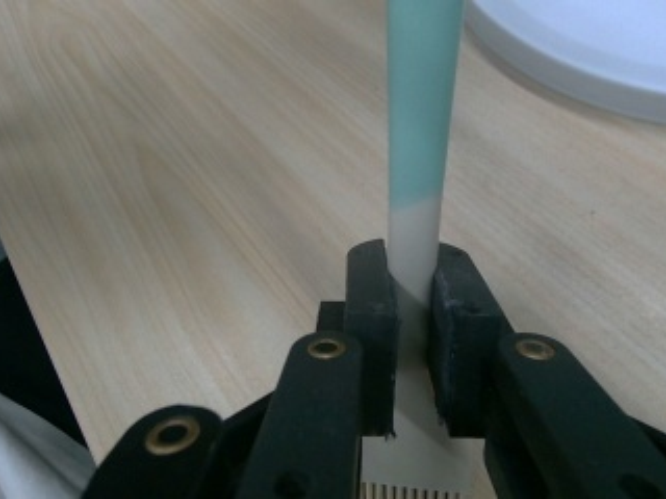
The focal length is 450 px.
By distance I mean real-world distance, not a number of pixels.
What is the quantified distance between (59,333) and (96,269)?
25 millimetres

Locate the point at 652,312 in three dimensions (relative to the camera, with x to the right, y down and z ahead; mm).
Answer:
(86, 17, 115)

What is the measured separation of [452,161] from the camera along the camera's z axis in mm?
150

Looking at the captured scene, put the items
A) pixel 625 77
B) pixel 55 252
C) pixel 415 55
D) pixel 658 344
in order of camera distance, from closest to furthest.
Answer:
pixel 415 55, pixel 658 344, pixel 625 77, pixel 55 252

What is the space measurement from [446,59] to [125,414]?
0.140 meters

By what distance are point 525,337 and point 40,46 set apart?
27.9cm

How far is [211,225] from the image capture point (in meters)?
0.167

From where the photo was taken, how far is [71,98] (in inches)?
8.62

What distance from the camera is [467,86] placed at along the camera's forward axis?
16.2cm

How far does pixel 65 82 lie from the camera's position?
22.6cm

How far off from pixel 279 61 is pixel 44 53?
13.6 centimetres

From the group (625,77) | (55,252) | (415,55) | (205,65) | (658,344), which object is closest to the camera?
(415,55)

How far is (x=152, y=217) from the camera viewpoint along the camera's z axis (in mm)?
176

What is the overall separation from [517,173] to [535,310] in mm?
46

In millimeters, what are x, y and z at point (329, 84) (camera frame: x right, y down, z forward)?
(-1, -66, 180)

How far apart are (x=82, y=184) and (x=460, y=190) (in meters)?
0.153

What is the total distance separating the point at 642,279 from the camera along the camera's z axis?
11.9 centimetres

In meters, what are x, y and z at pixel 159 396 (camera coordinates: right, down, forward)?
(-0.054, 0.046, 0.145)

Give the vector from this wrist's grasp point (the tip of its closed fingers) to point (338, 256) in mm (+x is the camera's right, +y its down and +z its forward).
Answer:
(-15, -4, 36)

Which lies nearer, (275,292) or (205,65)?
(275,292)

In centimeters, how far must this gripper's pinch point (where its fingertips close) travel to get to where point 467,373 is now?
4.2

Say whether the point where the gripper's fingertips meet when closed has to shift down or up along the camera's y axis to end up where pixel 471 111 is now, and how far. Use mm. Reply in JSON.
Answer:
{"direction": "up", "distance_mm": 55}

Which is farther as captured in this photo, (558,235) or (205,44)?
(205,44)

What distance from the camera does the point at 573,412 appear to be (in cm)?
5.4

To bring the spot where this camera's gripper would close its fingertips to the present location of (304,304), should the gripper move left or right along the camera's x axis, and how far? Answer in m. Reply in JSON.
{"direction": "left", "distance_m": 0.025}

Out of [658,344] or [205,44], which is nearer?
[658,344]

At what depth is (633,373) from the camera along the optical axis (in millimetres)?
111
